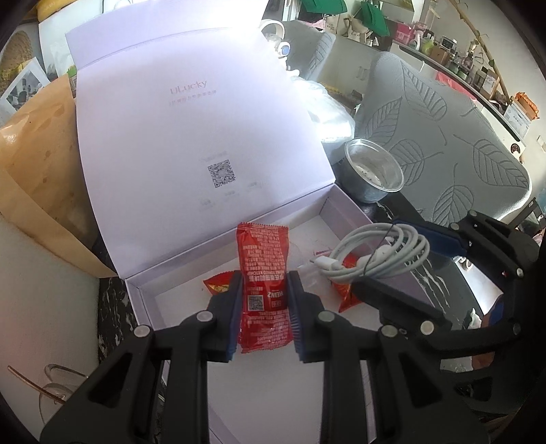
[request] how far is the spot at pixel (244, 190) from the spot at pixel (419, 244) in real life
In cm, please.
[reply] They're about 13.4 centimetres apart.
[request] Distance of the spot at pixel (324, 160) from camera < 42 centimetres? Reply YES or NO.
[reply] YES
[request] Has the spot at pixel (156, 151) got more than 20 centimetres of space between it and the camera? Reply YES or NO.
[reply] NO
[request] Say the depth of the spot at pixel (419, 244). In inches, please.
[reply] The depth is 3.6 inches.
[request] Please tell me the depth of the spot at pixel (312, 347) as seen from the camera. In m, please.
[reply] The depth is 0.065 metres.
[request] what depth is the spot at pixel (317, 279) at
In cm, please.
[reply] It's about 20.5 centimetres away.
